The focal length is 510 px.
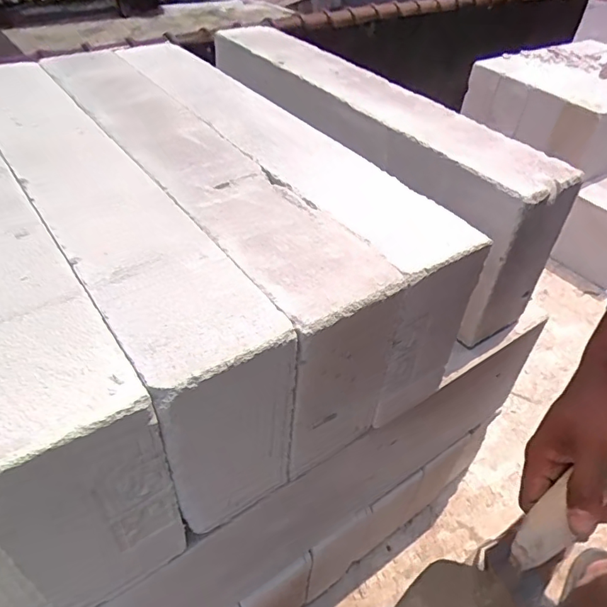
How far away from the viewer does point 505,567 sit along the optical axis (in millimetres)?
751

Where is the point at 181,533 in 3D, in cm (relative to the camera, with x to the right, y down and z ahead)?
(-9.5, 17.9, 39.4)

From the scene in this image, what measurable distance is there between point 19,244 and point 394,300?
0.916 ft

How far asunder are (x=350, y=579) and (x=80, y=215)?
0.674 meters

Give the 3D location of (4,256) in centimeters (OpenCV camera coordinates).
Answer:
(-21.3, -3.3, 36.0)

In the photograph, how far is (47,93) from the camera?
59.5 cm

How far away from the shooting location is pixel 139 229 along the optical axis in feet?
1.297

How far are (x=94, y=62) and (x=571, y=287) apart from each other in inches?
50.37

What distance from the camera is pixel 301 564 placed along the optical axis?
61.8cm

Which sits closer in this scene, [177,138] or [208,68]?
[177,138]

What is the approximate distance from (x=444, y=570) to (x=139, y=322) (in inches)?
12.44

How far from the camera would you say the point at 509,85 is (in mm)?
1418

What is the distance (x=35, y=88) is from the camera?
0.597m

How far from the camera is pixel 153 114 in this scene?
0.547 meters

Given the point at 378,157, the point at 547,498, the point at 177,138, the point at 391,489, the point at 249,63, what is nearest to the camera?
the point at 547,498

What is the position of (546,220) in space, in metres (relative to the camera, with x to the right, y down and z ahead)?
(0.245, -0.084, 0.512)

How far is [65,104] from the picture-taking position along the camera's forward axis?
1.881 ft

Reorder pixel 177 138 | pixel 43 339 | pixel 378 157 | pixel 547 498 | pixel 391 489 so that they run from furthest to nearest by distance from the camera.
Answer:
pixel 391 489
pixel 378 157
pixel 177 138
pixel 547 498
pixel 43 339

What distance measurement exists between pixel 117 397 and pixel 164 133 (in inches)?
12.90

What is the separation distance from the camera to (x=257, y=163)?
492 mm

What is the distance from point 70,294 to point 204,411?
12.2 cm

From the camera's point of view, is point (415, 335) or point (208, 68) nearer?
point (415, 335)

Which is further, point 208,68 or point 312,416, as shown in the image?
point 208,68
